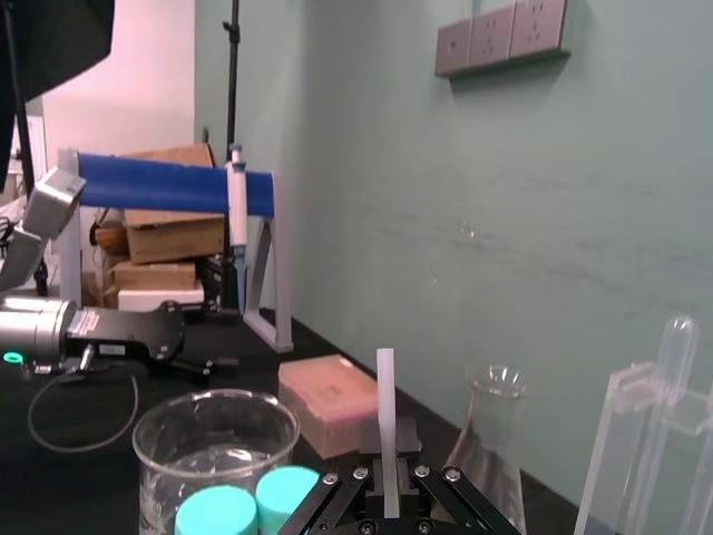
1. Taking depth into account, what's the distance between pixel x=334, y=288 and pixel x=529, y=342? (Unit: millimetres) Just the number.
644
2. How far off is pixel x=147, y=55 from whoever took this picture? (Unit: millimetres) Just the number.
2232
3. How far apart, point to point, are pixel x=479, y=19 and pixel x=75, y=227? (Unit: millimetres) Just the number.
704
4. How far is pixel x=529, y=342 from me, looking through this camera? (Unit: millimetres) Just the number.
735
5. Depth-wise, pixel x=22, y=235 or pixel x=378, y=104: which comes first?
pixel x=22, y=235
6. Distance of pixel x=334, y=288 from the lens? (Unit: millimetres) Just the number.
1265
